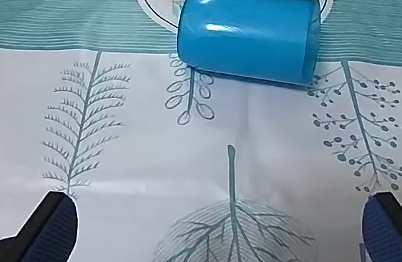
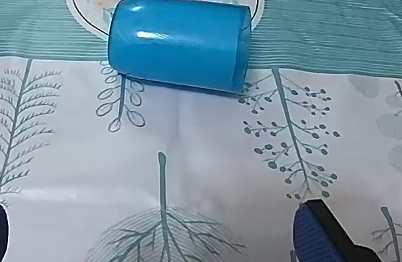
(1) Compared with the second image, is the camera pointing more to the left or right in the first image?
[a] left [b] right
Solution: [a]
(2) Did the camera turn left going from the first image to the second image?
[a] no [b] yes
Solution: [a]
